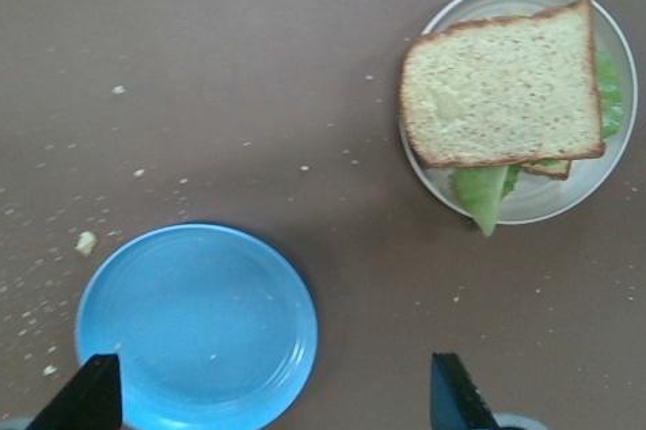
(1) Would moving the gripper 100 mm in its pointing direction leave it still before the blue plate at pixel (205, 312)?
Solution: yep
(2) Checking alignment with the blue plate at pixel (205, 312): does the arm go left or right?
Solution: It's left for the blue plate at pixel (205, 312).
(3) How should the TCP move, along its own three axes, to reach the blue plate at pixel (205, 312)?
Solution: Move 82 mm left, 90 mm down and 282 mm forward.
